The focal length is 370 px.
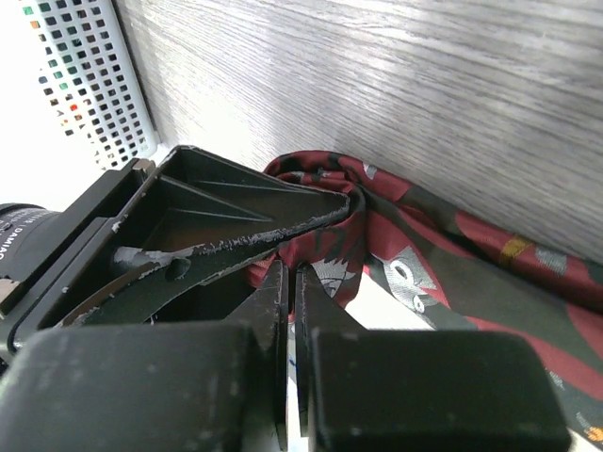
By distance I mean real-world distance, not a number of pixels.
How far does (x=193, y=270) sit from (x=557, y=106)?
0.12m

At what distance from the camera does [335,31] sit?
0.463 feet

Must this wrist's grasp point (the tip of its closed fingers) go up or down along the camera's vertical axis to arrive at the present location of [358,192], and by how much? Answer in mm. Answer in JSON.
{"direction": "up", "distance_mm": 32}

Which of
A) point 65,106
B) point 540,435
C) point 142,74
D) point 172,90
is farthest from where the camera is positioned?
point 142,74

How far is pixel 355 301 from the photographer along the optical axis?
224 millimetres

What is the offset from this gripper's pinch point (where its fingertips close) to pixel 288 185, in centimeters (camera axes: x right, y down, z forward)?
(-0.3, -3.6, 1.4)

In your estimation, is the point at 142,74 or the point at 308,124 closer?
the point at 308,124

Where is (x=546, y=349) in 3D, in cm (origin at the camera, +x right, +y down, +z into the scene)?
(7.5, 3.8, 11.3)

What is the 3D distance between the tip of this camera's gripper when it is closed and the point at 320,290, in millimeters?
42

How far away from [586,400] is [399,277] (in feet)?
0.24

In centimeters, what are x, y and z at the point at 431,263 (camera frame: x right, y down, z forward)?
(4.8, 1.4, 13.8)

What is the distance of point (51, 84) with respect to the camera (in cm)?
33.5

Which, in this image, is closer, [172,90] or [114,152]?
[172,90]

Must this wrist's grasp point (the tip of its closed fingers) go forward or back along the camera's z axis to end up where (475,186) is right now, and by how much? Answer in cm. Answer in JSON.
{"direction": "back", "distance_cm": 2.8}

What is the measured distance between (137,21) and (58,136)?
13.7cm

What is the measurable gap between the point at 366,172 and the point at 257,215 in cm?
4.9

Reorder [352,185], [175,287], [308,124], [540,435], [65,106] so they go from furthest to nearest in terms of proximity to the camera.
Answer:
[65,106]
[308,124]
[352,185]
[175,287]
[540,435]

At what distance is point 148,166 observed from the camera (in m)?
0.16

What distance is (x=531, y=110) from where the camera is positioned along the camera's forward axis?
0.318 feet

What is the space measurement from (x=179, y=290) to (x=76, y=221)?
43mm

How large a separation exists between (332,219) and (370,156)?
3.2 cm

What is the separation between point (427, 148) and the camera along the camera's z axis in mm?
130

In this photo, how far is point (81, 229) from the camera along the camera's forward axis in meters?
0.13

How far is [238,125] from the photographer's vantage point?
9.77 inches

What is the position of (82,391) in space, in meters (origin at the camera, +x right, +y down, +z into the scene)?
(-0.019, 0.014, 0.031)

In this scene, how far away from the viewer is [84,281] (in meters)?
0.11
